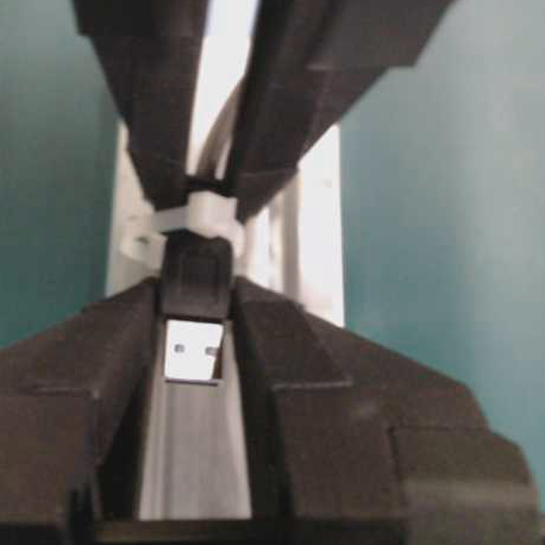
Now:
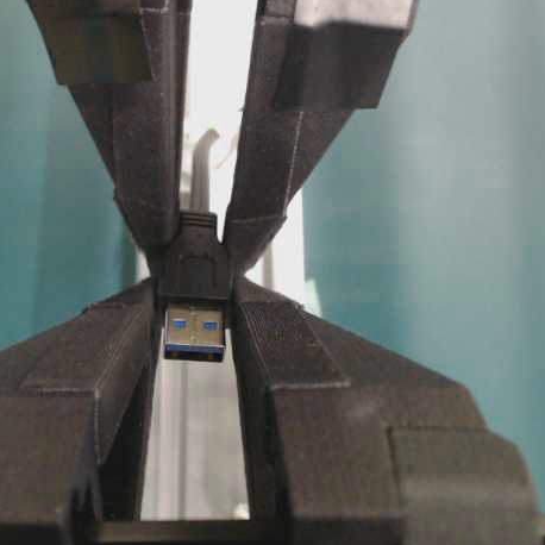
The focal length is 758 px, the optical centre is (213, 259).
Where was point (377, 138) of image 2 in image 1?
[445, 204]
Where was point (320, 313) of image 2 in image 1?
hidden
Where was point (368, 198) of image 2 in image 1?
[433, 290]
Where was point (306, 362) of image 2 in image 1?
on the gripper
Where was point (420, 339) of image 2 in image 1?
hidden
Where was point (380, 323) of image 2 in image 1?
hidden
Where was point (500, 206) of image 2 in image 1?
out of view
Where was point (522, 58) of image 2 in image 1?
out of view
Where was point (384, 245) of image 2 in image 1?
[458, 361]
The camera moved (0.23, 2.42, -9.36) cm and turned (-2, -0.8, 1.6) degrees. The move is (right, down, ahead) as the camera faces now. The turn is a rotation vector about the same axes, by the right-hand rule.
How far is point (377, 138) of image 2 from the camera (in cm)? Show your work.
Match in image 1: (445, 204)
Lens distortion: small
With the camera's turn undone = (445, 204) rotated by (2, 0.8, -1.6) degrees = (455, 170)
Shift in x = 455 − 377 = 78 px
Pixels from centre = 455 − 213 = 242 px
Depth = (focal length × move right − pixels from centre × move ahead) / shift = (758 × 0.23 − 242 × (-9.36)) / 78 = (174.34 − (-2265.12)) / 78 = 2439.46 / 78 = 31.3 cm
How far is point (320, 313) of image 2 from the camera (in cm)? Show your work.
Match in image 1: hidden, so can't triangulate
Estimated depth ≈ 29.3 cm
